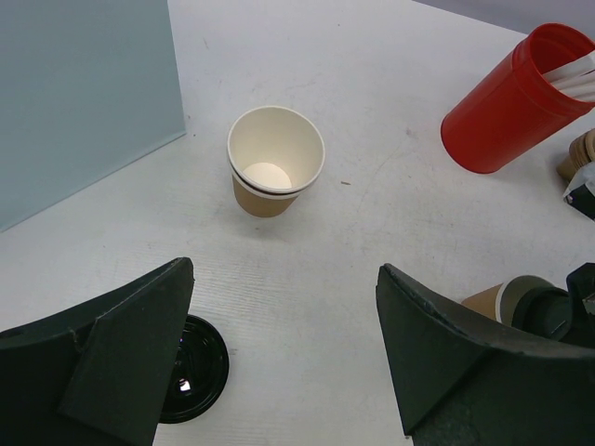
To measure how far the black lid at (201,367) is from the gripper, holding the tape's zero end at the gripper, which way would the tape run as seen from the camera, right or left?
left
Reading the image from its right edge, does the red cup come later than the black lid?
no
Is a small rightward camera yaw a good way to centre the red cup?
yes
